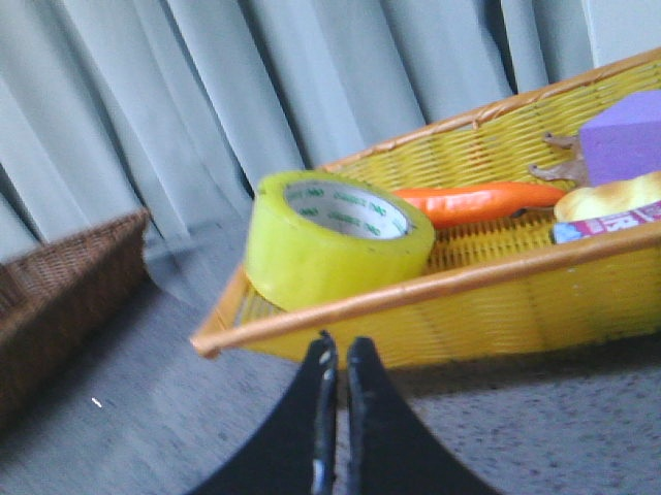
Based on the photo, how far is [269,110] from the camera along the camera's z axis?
629mm

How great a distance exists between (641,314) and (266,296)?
18.2 cm

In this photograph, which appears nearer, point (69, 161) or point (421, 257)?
point (421, 257)

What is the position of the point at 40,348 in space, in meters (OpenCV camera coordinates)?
(-0.240, 0.091, 0.416)

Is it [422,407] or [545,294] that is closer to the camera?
[545,294]

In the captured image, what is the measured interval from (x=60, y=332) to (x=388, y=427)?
0.442 metres

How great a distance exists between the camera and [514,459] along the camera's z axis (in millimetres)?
199

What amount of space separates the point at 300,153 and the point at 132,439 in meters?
0.433

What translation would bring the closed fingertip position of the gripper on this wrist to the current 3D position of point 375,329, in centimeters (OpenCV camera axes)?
(1.8, 1.1, 11.7)

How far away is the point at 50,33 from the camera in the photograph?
0.633 metres

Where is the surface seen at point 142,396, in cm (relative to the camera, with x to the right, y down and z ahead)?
(-13.3, 11.0, 35.2)

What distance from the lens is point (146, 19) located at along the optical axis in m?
0.585

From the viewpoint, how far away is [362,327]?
23.2 cm

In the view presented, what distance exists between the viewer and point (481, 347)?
243 mm

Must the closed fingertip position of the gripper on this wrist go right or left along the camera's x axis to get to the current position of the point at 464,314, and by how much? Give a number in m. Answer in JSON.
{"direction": "right", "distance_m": 0.055}

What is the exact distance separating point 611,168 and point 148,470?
12.55 inches

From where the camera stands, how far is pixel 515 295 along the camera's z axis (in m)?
0.205

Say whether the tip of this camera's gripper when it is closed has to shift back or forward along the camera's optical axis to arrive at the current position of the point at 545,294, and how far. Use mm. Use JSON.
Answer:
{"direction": "forward", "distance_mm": 87}

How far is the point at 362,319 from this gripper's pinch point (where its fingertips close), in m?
0.109

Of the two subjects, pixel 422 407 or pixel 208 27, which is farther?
pixel 208 27

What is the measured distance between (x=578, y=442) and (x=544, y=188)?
191 mm

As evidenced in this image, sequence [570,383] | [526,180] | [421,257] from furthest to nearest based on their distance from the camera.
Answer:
[526,180] > [421,257] > [570,383]

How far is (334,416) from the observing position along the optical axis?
8.8 centimetres

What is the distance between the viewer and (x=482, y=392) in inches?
9.39

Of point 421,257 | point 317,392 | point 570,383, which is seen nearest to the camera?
point 317,392

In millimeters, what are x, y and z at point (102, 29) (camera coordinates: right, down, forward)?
(-269, -241, 592)

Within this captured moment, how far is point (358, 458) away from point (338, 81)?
0.574 meters
